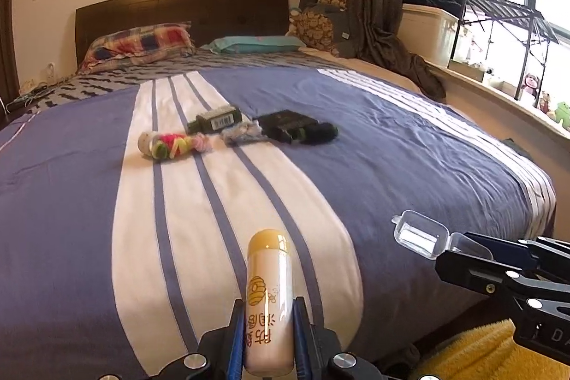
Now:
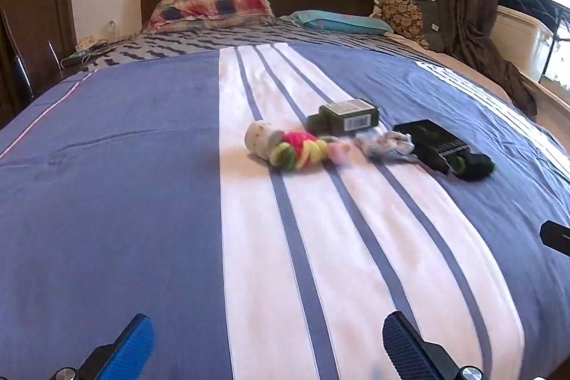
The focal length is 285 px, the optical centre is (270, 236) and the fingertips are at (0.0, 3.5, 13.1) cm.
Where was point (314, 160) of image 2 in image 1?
[183, 150]
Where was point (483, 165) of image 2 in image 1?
[325, 131]
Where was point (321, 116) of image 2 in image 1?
[197, 122]
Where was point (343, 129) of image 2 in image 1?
[212, 128]
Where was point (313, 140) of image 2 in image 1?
[182, 137]
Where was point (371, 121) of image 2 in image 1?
[234, 119]
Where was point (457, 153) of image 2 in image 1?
[301, 127]
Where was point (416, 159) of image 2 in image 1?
[267, 138]
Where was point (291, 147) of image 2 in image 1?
[164, 144]
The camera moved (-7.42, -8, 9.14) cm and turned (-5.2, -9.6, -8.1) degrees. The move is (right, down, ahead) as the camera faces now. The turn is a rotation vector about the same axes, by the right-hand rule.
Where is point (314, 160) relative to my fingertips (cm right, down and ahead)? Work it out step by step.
In image 1: (183, 150)
Lens distortion: too large to triangulate
Depth by eye ≈ 24.1 cm
Right of the camera ≈ 3.8 cm
Down from the camera ≈ -6.7 cm
Offset = (right, down, depth) - fingertips = (3.8, -6.7, 24.1) - (0.0, 3.5, 13.1) = (3.8, -10.2, 11.0) cm
Between the fingers? no
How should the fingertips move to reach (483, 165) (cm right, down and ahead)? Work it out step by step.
In image 1: (325, 131)
Lens distortion: too large to triangulate
Depth by eye ≈ 23.0 cm
Right of the camera ≈ 22.3 cm
Down from the camera ≈ -7.5 cm
Offset = (right, down, depth) - fingertips = (22.3, -7.5, 23.0) - (0.0, 3.5, 13.1) = (22.3, -11.0, 9.9) cm
Between the fingers? no
